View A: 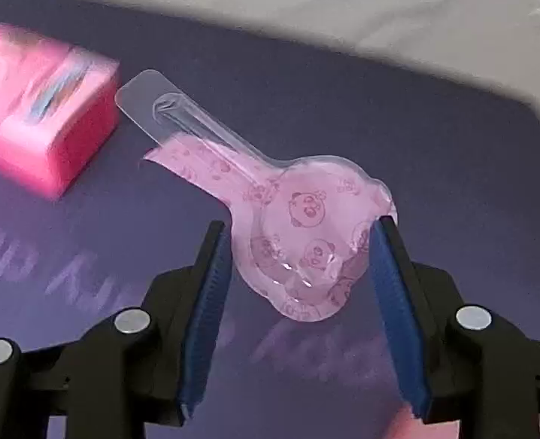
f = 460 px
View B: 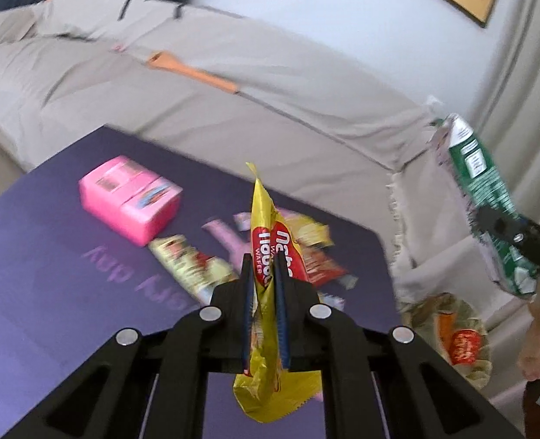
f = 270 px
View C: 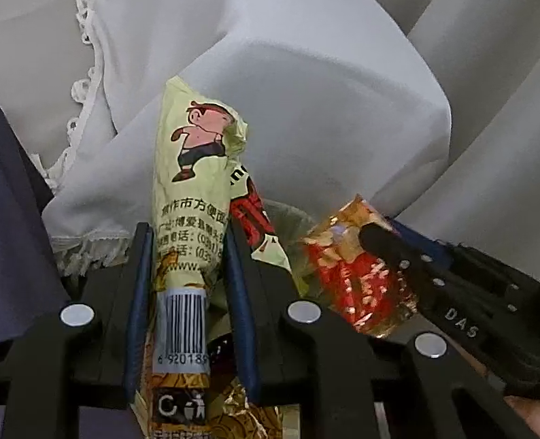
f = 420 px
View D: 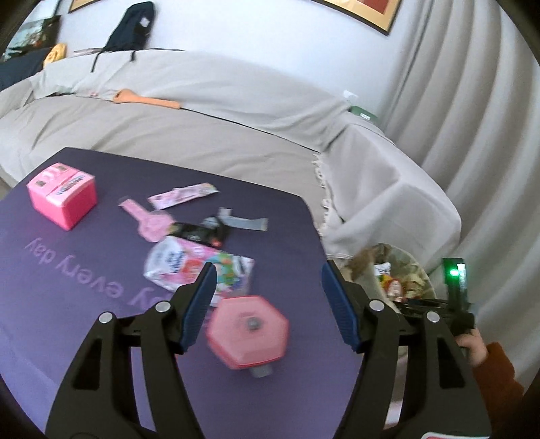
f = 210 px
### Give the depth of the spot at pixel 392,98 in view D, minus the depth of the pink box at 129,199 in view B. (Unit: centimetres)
54.1

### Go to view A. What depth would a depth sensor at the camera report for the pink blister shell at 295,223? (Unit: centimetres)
13.2

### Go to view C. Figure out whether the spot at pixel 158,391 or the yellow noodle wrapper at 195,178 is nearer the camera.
spot at pixel 158,391

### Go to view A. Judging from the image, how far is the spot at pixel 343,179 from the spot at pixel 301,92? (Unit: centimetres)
22.8

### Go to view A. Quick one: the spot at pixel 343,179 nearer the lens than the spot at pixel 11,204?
yes

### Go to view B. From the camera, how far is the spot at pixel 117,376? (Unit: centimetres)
5.1

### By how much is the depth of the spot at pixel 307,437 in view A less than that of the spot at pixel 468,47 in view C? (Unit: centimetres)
20.0

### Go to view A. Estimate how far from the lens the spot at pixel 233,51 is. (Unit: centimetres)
36.4

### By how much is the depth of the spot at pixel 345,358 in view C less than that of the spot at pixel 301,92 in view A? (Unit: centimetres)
27.5

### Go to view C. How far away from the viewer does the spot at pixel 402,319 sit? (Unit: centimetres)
26.4

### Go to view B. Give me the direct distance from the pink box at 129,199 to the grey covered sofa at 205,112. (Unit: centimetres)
49.5

